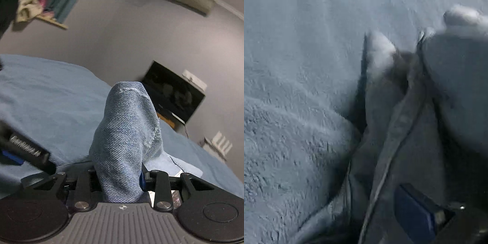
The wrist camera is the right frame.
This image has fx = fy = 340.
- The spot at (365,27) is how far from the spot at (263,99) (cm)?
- 15.1 centimetres
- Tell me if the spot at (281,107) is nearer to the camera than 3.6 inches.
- No
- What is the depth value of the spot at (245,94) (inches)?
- 8.0 inches
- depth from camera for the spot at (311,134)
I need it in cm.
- 21.8 centimetres
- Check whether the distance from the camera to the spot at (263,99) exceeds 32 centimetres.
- No
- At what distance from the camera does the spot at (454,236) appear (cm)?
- 8.7 centimetres
